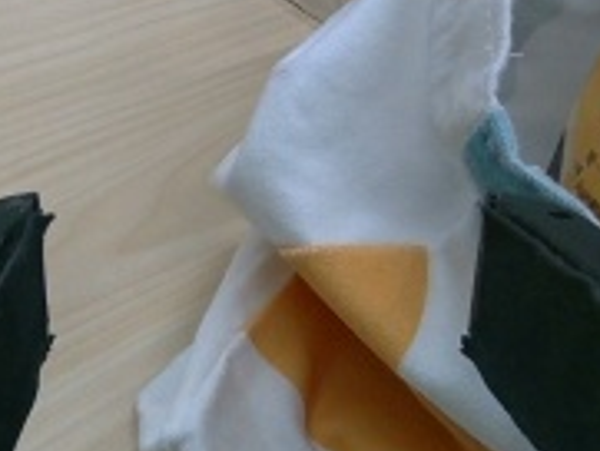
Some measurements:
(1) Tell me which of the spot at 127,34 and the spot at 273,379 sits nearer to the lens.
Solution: the spot at 273,379
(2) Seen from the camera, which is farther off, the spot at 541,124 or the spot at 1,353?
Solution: the spot at 541,124
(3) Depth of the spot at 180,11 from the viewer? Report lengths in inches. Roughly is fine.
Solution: 15in
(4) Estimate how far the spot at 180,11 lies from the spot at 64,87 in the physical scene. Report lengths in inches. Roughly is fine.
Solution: 4in
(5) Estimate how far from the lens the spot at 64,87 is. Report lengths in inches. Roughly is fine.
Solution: 12in
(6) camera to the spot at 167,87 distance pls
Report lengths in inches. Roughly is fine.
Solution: 13in
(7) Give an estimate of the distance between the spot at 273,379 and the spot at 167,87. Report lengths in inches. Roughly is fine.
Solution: 7in
